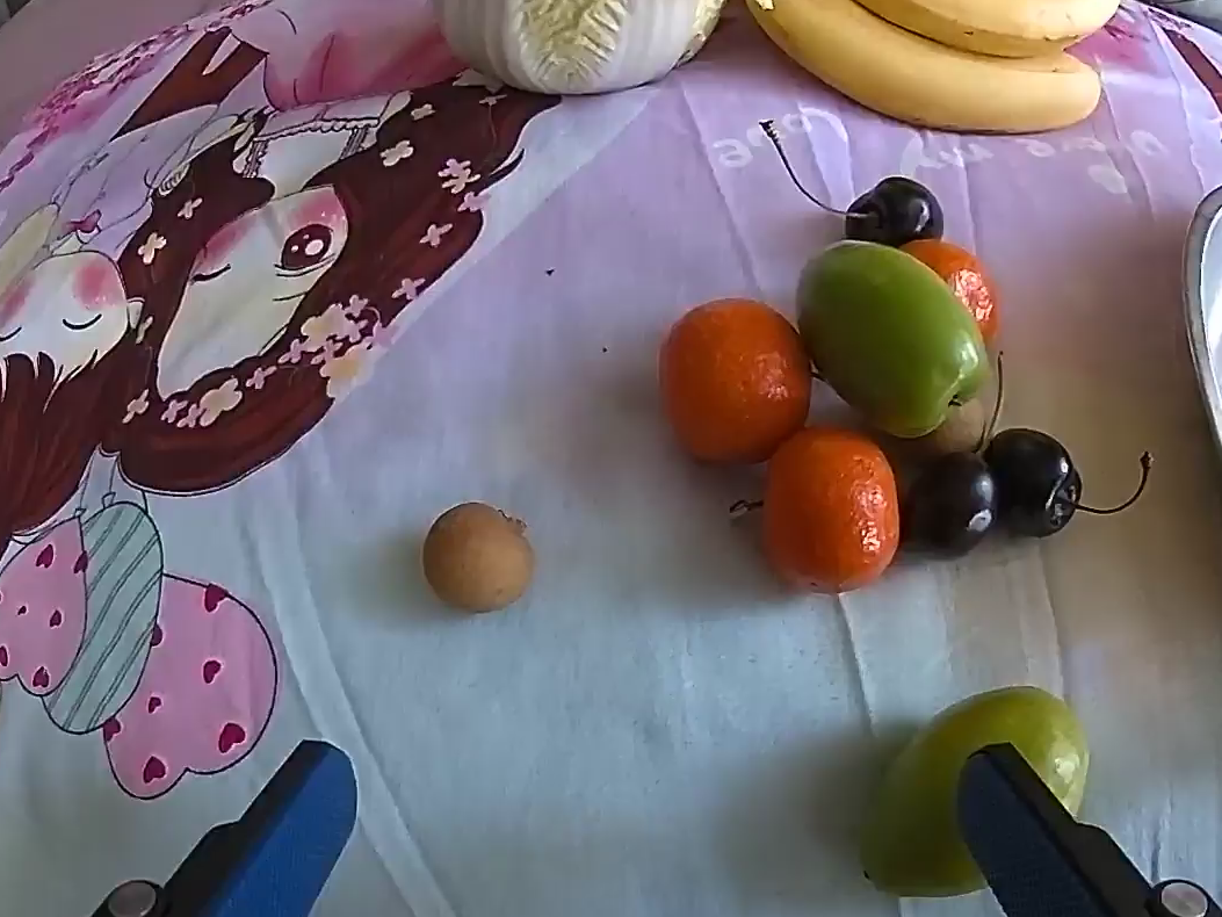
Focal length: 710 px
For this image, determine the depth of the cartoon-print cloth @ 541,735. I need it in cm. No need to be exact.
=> Roughly 16 centimeters.
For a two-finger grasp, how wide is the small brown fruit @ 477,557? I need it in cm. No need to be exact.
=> Roughly 3 centimeters.
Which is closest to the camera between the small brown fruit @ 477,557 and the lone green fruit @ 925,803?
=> The lone green fruit.
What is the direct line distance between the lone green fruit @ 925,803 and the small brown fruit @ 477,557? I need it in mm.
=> Roughly 108 millimeters.
